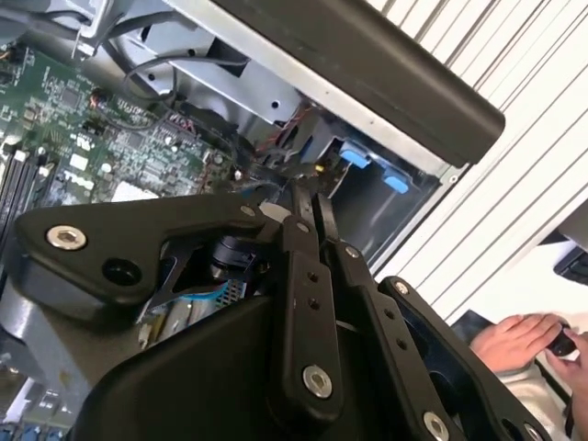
closer to camera: the point at (x=288, y=259) or the point at (x=154, y=272)?
A. the point at (x=154, y=272)
B. the point at (x=288, y=259)
Answer: A
depth of the point at (x=414, y=225)
A. 13.2 cm
B. 4.6 cm
C. 7.8 cm
D. 22.2 cm
Answer: D
The point at (x=543, y=408) farther than the point at (x=319, y=327) by?
A. 35.8 cm
B. 73.5 cm
Answer: B
What's the distance to the point at (x=328, y=303) from the camera position?
A. 4.6 cm
B. 8.8 cm
Answer: B
What's the as-the-crow-flies distance from the point at (x=319, y=327) to the point at (x=414, y=225)?
A. 4.5 cm
B. 2.3 cm
C. 16.0 cm
D. 8.4 cm
Answer: C
How far away does the point at (x=332, y=229) sit from the point where this was shot?
A. 13.9 cm
B. 7.9 cm
Answer: A
How far is the point at (x=543, y=408) away from the point at (x=332, y=229)?
A. 138.6 cm
B. 97.0 cm
C. 47.5 cm
D. 67.9 cm
Answer: B
Estimate, in the real 3D scene, the distance from the point at (x=154, y=272) to the point at (x=288, y=259).
A. 1.5 cm
B. 2.3 cm
C. 3.6 cm
Answer: C
